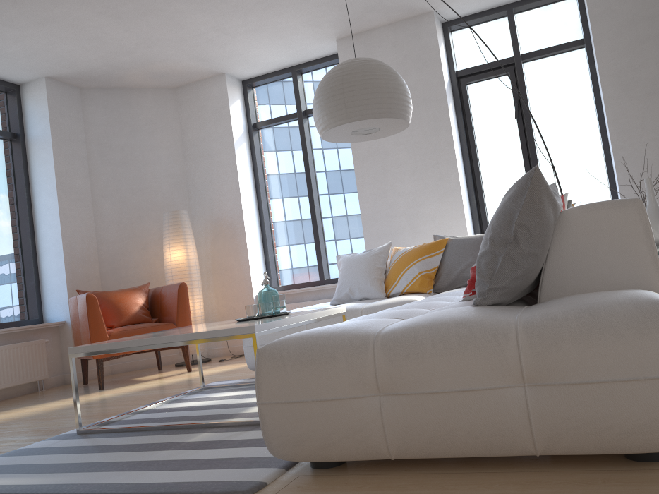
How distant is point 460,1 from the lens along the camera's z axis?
5.71 m

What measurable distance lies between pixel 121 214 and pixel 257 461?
498cm

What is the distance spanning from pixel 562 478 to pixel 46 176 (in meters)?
5.80

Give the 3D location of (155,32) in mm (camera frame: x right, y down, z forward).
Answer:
(-1535, -1890, 5522)

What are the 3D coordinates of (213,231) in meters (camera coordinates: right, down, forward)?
(-1.25, -0.17, 6.75)

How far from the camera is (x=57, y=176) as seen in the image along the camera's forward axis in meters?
6.13

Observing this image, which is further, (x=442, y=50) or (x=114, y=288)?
(x=114, y=288)

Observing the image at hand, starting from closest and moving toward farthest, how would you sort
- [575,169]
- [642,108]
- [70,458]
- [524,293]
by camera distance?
[524,293] → [70,458] → [642,108] → [575,169]

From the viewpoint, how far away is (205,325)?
3664mm

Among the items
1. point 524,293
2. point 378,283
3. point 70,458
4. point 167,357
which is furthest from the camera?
point 167,357

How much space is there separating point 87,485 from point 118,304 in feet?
11.8

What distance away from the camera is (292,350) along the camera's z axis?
1.95 m

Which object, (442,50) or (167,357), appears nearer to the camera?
(442,50)

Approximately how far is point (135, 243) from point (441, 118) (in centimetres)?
340

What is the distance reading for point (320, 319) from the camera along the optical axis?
11.2 feet

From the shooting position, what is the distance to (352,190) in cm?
663

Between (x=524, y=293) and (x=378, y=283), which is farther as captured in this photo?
(x=378, y=283)

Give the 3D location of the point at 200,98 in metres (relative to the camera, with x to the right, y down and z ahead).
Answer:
(-1.41, -1.62, 6.83)

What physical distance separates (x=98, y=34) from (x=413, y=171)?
3.04m

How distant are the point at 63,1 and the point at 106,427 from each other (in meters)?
3.31

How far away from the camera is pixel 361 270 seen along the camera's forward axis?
190 inches

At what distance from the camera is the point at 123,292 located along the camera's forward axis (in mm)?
5705

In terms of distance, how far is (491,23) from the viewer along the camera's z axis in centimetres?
607
